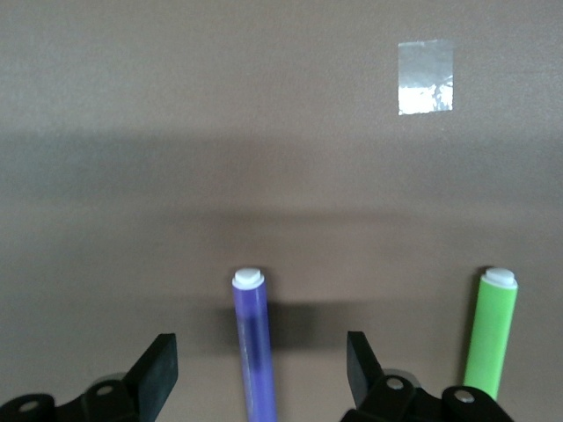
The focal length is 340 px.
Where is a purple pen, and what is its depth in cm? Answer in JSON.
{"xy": [253, 342], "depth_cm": 16.9}
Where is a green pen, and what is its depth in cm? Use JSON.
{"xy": [491, 330], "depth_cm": 16.8}
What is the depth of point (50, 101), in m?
0.15
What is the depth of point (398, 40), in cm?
14.4
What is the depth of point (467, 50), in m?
0.14
